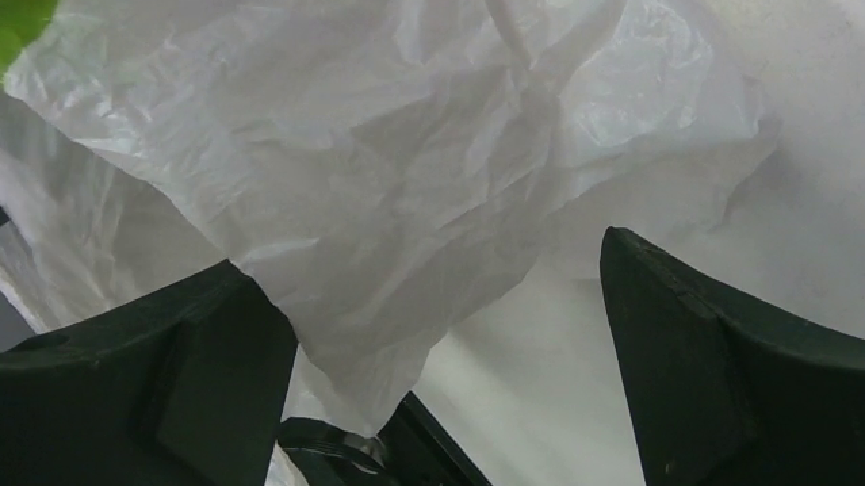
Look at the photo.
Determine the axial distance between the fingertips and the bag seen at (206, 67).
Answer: 0.5 cm
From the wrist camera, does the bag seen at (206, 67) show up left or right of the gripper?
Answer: left
